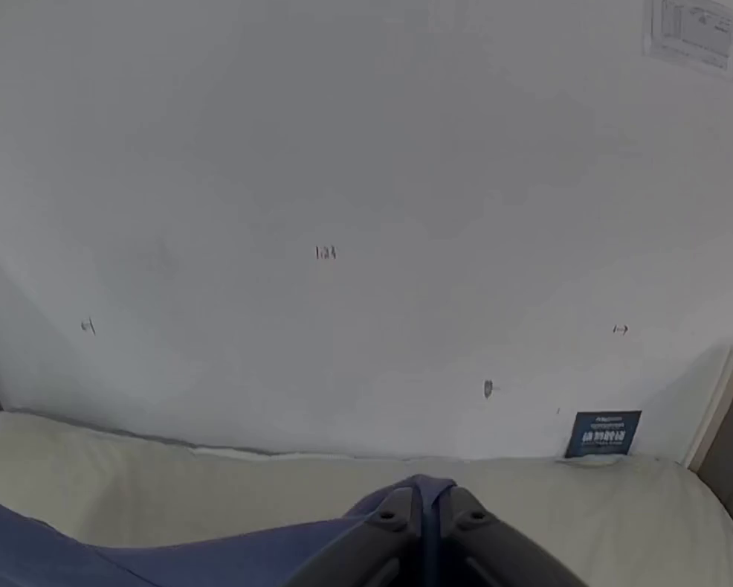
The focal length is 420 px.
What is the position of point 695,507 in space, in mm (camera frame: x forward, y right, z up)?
(627, 685, -454)

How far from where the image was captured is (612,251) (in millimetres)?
723

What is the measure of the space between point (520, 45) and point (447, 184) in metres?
0.29

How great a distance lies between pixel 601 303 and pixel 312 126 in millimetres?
653

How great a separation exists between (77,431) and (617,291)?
1.33 metres

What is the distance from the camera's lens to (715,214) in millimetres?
659

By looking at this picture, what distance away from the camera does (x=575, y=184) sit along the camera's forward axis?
2.272 feet

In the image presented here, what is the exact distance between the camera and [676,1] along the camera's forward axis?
0.53 metres

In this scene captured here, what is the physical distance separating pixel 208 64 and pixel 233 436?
820mm

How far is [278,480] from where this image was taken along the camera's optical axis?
0.84 m

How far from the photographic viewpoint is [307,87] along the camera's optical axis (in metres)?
0.69

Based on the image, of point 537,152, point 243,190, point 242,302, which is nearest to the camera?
point 537,152

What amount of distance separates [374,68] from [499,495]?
866 millimetres

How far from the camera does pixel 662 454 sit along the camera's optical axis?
0.86 metres

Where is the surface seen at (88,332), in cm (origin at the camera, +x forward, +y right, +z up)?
(93.7, -71.4, -8.8)

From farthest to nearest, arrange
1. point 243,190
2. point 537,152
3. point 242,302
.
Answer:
point 242,302 > point 243,190 > point 537,152

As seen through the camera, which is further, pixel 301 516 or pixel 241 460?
pixel 241 460

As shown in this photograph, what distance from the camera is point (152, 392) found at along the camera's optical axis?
3.165 ft

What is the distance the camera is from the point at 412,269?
788 mm

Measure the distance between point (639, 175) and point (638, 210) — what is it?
69 mm

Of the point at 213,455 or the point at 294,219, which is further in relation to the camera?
the point at 213,455

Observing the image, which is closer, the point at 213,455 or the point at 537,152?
the point at 537,152

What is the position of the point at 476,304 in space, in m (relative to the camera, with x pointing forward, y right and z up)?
(0.796, 0.213, -0.021)
